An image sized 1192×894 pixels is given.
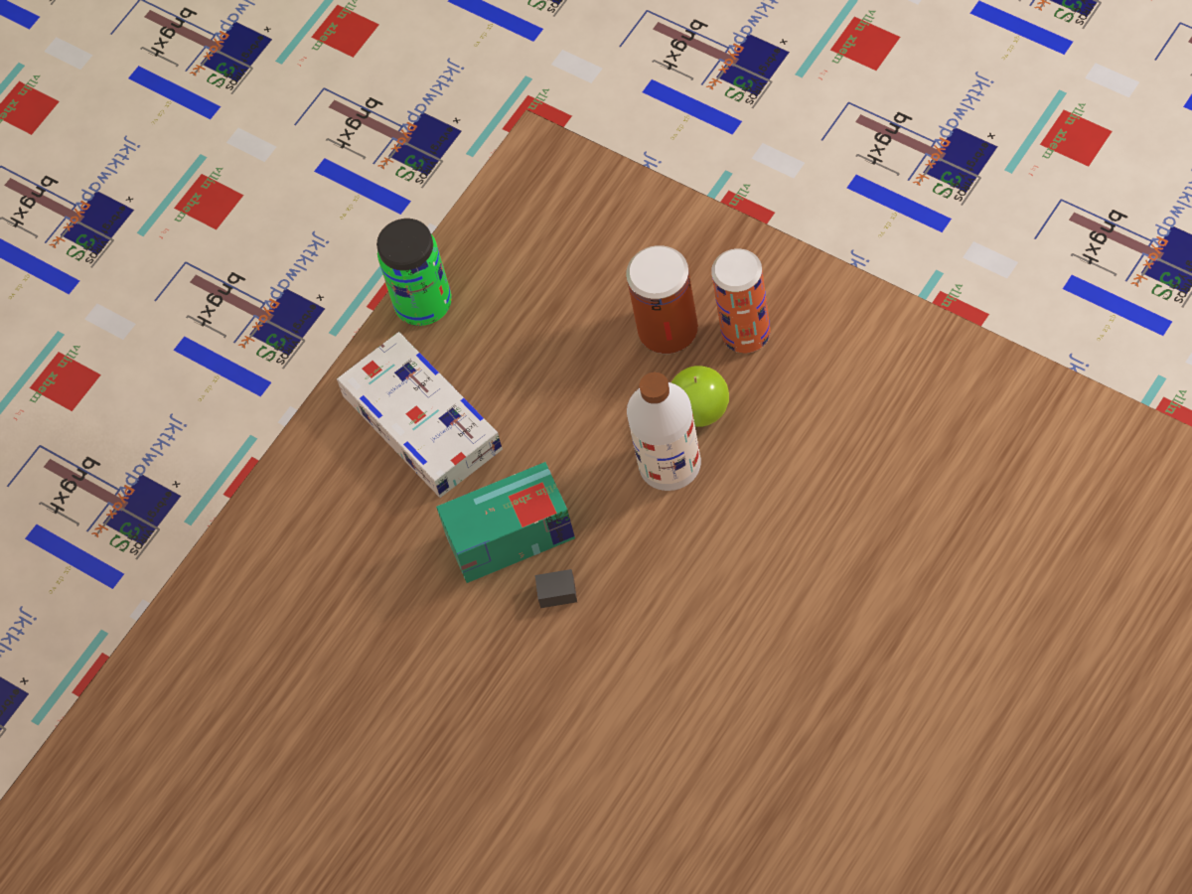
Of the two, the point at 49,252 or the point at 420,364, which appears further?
the point at 49,252

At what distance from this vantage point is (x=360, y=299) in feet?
14.313

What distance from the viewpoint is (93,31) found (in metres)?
4.638

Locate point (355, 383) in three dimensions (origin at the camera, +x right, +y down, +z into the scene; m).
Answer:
(-0.259, -0.068, 3.515)

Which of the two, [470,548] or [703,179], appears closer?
[470,548]

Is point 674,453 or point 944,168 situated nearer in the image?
point 674,453

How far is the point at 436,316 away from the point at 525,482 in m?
0.270

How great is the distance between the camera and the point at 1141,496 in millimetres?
3380

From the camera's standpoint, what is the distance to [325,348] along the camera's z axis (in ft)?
14.210

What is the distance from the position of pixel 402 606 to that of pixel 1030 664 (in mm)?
655

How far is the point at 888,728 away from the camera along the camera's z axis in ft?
10.781

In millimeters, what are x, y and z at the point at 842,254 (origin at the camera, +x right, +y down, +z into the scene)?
(326, -254, 4307)

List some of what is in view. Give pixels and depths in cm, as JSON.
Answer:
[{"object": "bottle", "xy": [664, 433], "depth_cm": 334.8}, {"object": "box", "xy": [506, 521], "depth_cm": 337.9}]

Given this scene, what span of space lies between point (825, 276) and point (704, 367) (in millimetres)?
194

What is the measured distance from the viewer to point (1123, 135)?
14.262 feet

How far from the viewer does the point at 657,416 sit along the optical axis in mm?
3338

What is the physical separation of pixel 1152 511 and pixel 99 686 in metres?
1.111

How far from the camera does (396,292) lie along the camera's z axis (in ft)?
11.579
